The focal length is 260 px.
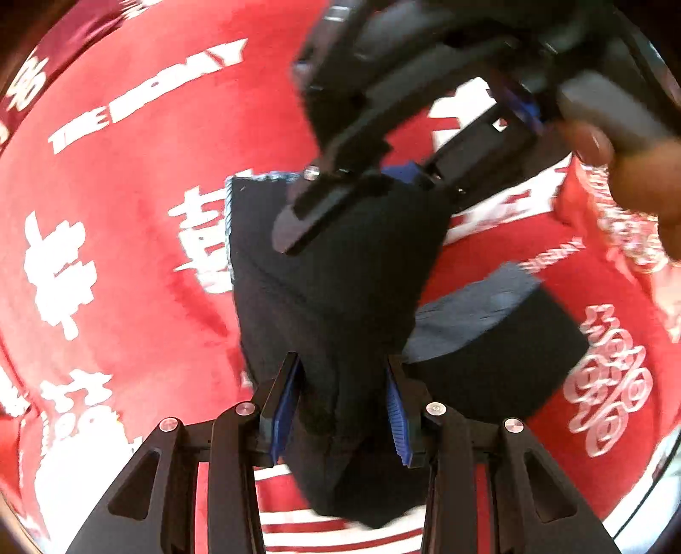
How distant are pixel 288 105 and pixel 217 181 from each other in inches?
4.46

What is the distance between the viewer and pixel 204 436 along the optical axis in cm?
6.3

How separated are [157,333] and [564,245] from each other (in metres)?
0.680

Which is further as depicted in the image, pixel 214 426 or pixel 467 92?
pixel 467 92

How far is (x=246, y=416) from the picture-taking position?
7.0 cm

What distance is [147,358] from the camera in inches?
12.63

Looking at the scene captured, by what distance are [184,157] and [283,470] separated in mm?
368

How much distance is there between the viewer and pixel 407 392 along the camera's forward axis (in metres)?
0.083

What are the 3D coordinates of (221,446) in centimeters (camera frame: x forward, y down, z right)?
(5.5, 4.2, -3.2)

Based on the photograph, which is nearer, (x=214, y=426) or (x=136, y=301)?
(x=214, y=426)

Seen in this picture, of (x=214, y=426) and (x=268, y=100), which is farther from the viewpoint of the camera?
(x=268, y=100)

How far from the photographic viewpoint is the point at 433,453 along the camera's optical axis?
0.061m

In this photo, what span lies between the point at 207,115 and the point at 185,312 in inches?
9.78

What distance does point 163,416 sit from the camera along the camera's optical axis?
285 mm

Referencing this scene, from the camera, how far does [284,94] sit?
215 millimetres

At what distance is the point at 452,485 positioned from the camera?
4.3 cm

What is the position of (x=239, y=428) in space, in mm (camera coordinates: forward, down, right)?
(64, 40, -30)
